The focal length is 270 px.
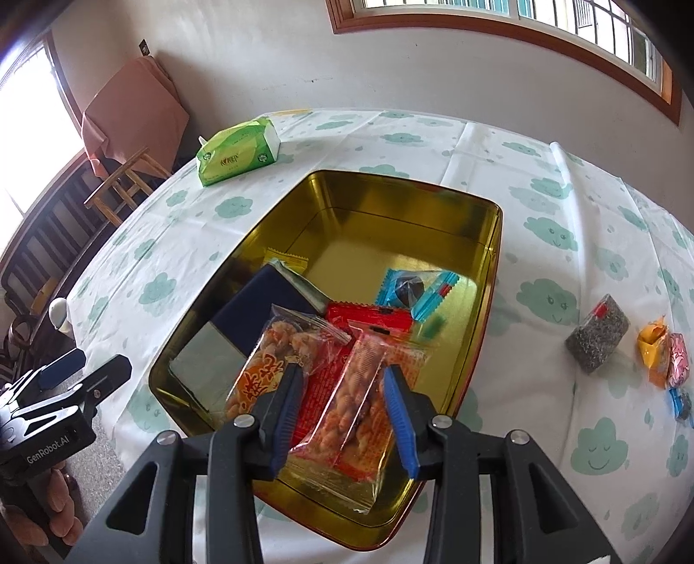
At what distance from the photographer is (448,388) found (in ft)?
0.509

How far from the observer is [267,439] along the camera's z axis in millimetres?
70

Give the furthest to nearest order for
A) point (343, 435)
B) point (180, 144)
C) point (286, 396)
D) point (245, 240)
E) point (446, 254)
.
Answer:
1. point (180, 144)
2. point (446, 254)
3. point (245, 240)
4. point (343, 435)
5. point (286, 396)

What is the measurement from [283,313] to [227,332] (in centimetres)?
4.2

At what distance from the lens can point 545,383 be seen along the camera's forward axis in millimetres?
139

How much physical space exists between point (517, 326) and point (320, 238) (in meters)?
0.189

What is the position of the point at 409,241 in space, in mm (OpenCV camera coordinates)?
(60, -52, 229)

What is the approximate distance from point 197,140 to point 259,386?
2463 mm

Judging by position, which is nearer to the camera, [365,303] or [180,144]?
[365,303]

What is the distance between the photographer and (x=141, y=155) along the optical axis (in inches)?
32.81

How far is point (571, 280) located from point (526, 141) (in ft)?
1.062

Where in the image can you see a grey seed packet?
[599,334]

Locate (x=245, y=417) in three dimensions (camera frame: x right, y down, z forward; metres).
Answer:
(-0.031, 0.037, 0.075)

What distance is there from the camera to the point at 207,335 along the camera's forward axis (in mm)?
163

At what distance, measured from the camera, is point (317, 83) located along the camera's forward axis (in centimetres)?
100.5

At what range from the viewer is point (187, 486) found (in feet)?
0.180

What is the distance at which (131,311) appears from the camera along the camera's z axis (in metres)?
0.254

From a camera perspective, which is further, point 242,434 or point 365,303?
point 365,303
